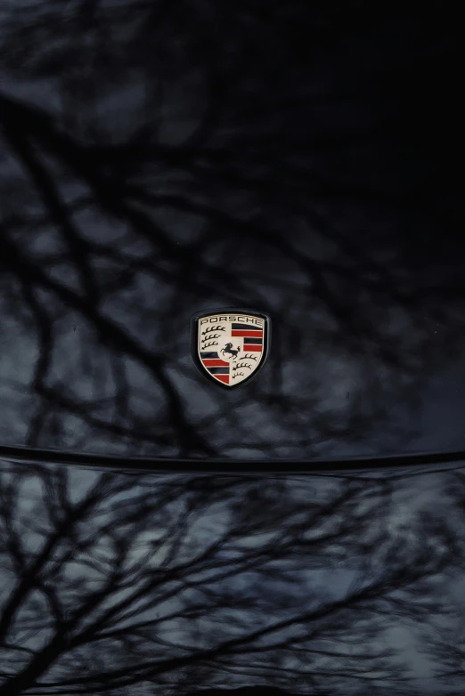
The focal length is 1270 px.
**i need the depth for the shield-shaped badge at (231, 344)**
about 35.7 inches

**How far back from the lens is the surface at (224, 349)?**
about 35.6 inches

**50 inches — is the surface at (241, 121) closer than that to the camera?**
yes

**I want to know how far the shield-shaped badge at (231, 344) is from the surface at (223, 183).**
about 4.7 inches

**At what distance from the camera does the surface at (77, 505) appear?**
about 35.4 inches

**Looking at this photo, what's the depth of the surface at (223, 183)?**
about 36.6 inches

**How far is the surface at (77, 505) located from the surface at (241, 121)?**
about 12.0 inches

